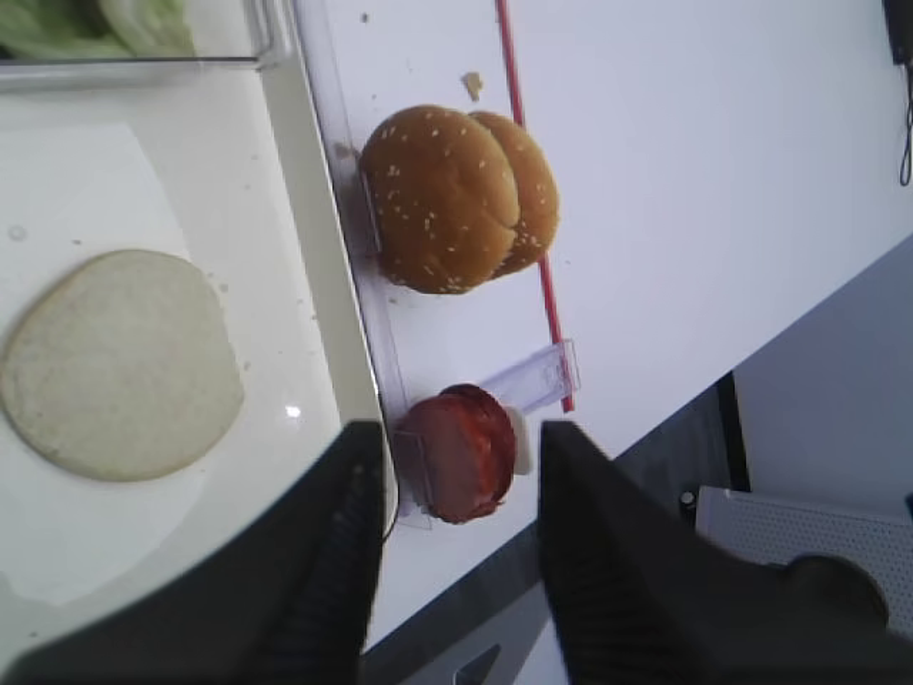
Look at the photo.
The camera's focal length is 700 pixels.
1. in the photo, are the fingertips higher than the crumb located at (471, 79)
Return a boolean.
False
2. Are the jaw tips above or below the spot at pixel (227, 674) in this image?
Above
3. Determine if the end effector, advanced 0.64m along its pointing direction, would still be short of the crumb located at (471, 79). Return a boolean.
False
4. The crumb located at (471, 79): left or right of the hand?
Right
